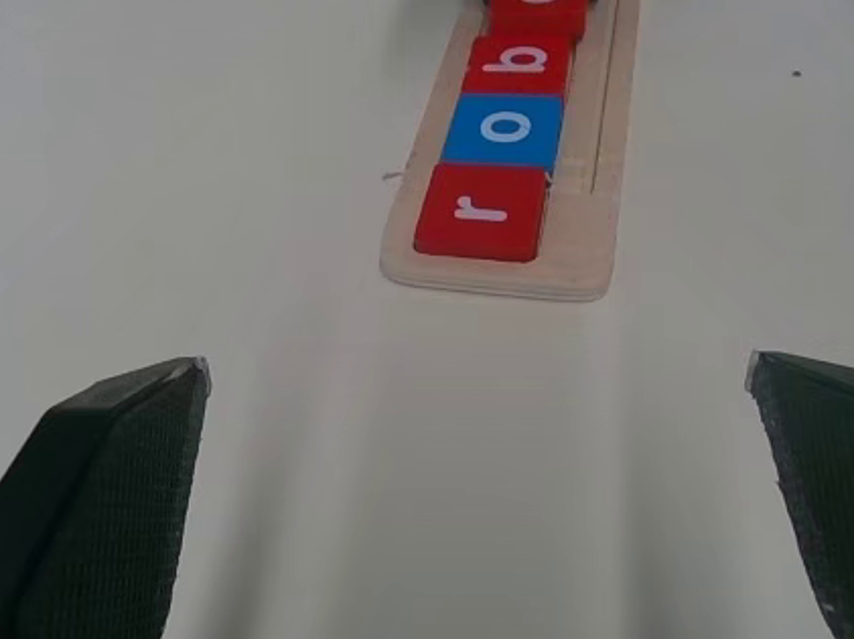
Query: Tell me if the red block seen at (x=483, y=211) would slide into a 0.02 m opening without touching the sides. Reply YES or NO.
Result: NO
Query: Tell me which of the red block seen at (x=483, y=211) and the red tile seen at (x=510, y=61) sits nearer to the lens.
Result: the red block
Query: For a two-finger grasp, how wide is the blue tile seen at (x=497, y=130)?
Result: 0.030 m
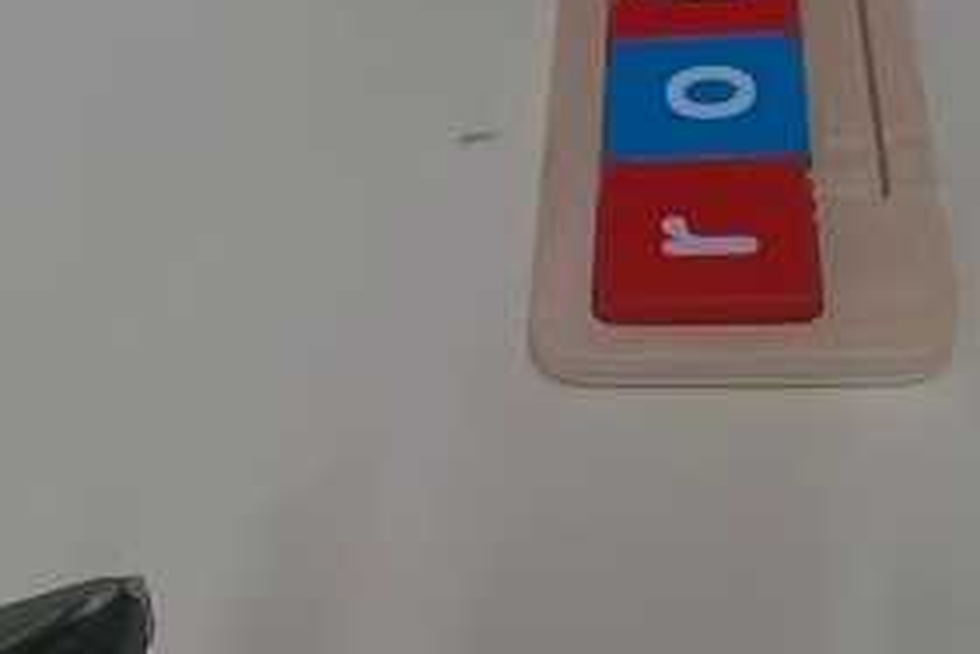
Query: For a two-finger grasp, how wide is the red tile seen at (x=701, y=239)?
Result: 0.030 m
